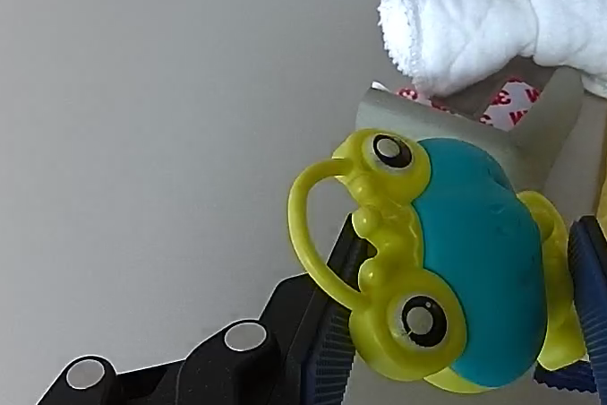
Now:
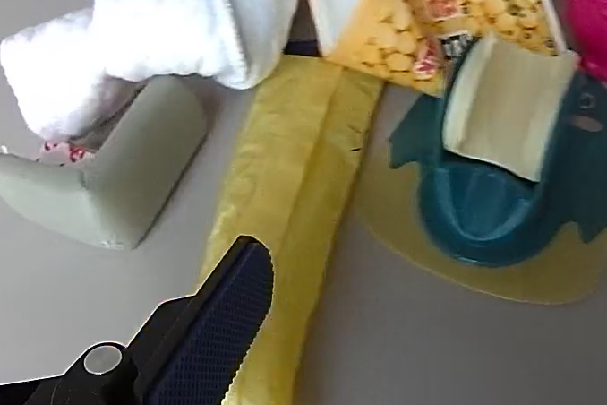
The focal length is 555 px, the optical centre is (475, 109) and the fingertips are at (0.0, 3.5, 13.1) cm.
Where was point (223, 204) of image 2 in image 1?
out of view
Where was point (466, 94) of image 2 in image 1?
out of view
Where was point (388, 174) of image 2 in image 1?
out of view
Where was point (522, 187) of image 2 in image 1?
out of view
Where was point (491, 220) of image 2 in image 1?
out of view
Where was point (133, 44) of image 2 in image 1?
[572, 35]
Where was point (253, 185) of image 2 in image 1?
out of view
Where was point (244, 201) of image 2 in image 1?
out of view
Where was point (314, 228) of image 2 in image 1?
out of view
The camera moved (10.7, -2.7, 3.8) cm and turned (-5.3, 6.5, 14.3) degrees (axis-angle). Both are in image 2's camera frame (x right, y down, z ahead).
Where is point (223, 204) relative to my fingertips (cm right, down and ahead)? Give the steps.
Match in image 1: out of view, so can't triangulate
Depth ~ 15.1 cm
Right of the camera ~ -7.5 cm
Down from the camera ~ 2.8 cm
From the fingertips = (right, down, depth) - fingertips = (-7.5, 2.8, 15.1) - (0.0, 3.5, 13.1) = (-7.5, -0.7, 2.0) cm
If I closed now, would that point be between the fingertips? no
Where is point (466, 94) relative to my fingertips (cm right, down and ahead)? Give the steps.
Match in image 1: out of view, so can't triangulate
Depth ~ 14.2 cm
Right of the camera = (x - centre x) * depth / focal length = (466 - 475) * 14.2 / 555 = -0.2 cm
Down from the camera = (y - centre y) * depth / focal length = (94 - 109) * 14.2 / 555 = -0.4 cm
From the fingertips = (right, down, depth) - fingertips = (-0.2, -0.4, 14.2) - (0.0, 3.5, 13.1) = (-0.2, -3.9, 1.1) cm
If I closed now, would that point be between the fingertips? no
